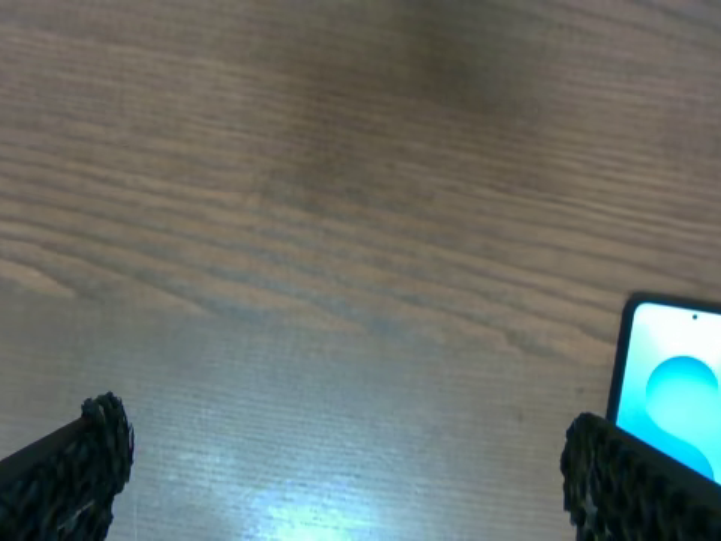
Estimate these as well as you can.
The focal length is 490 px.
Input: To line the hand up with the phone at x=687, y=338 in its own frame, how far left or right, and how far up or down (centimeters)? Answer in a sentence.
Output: The alignment correction needed for the phone at x=687, y=338 in the gripper frame is 19.2 centimeters right and 8.3 centimeters down.
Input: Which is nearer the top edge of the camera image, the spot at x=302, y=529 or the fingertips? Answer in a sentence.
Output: The fingertips are closer to the top edge than the spot at x=302, y=529.
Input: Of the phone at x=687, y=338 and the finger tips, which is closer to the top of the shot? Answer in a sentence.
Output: The phone at x=687, y=338 is nearer the top of the shot than the finger tips.
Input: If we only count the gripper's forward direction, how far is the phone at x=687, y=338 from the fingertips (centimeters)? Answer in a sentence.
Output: Measured along the approach axis, the fingertips are short of the phone at x=687, y=338 by 16.0 centimeters.
